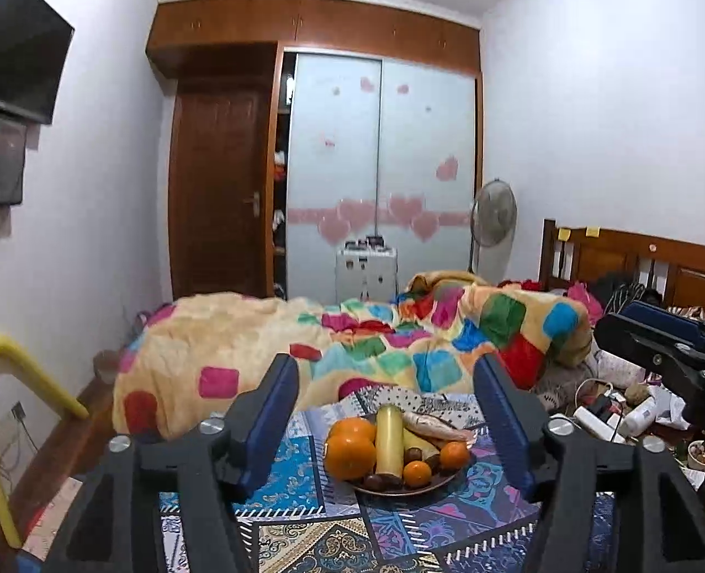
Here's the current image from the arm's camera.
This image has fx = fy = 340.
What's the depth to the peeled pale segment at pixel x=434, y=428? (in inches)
16 in
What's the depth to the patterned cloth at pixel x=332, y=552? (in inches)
11 in
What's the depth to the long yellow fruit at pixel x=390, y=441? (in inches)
15 in
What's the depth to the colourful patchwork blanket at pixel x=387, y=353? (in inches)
34 in
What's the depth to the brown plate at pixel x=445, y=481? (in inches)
13 in
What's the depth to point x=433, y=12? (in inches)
75 in
